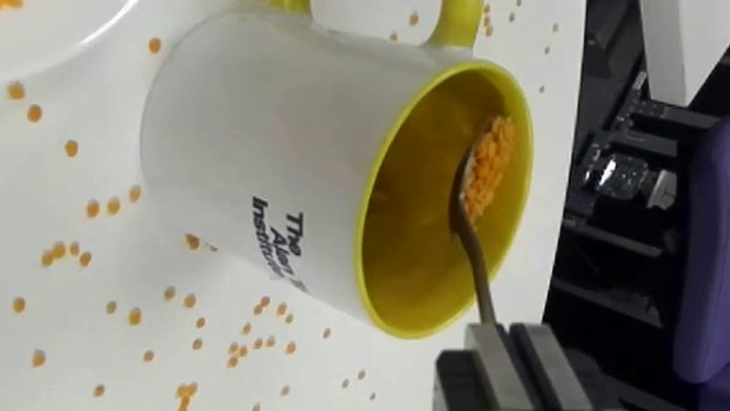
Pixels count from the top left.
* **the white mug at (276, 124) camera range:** 24.0 cm.
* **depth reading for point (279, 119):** 23.9 cm.
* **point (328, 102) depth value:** 23.3 cm.
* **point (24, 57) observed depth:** 22.1 cm.
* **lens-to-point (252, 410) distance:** 35.6 cm.
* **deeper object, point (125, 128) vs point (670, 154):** Point (670, 154).
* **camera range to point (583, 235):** 192.7 cm.
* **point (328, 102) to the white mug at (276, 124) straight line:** 1.7 cm.
